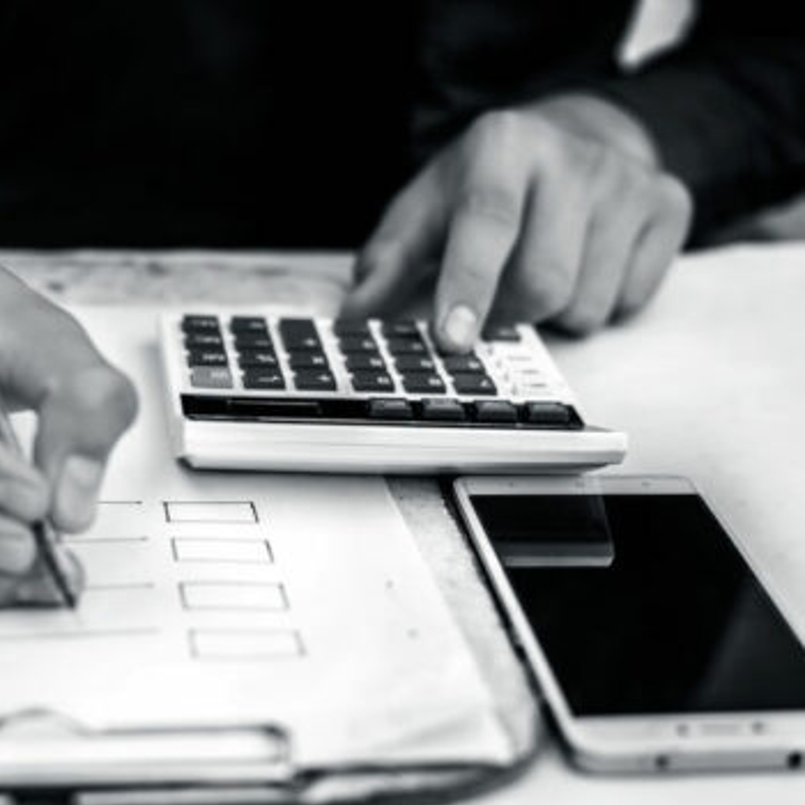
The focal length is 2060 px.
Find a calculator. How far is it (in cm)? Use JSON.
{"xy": [369, 399], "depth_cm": 61.2}
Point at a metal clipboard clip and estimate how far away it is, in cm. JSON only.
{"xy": [37, 760], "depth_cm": 46.8}
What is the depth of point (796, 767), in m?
0.501
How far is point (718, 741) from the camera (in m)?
0.496
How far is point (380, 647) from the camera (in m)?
0.518
